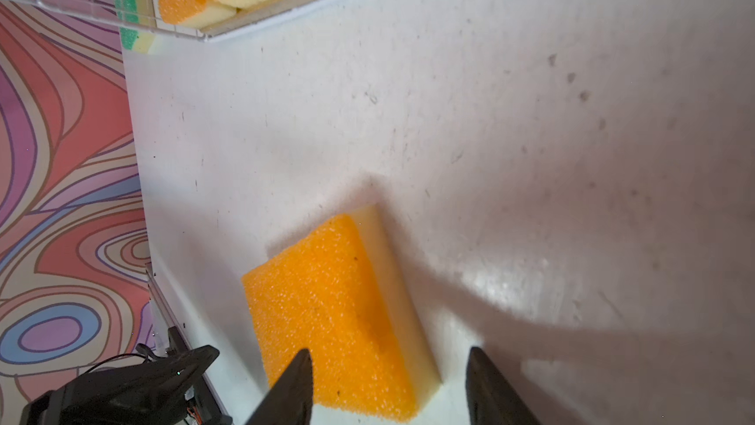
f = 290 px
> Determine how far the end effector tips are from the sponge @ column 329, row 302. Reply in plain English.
Estimated at 33 mm.
